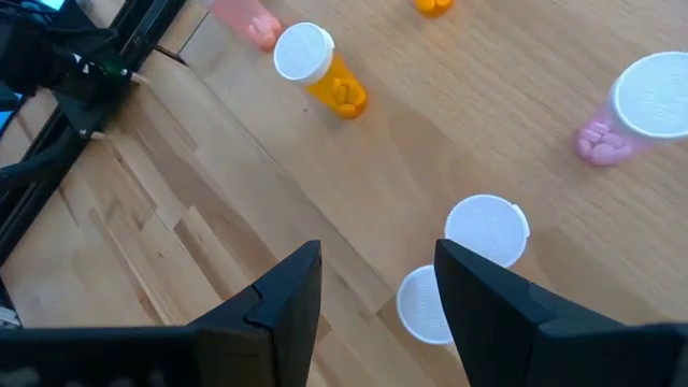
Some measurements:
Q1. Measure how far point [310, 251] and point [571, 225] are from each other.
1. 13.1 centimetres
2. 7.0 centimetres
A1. 1

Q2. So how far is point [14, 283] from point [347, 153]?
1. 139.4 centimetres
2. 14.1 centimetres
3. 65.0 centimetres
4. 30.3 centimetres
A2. 3

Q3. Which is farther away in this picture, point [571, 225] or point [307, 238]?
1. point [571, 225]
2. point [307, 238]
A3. 2

